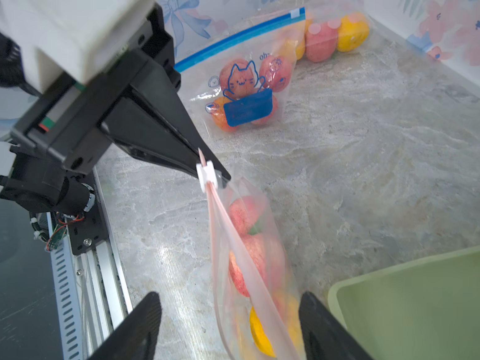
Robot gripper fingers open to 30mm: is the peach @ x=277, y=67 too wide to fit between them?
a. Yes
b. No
a.
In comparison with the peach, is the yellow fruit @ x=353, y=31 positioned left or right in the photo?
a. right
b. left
a.
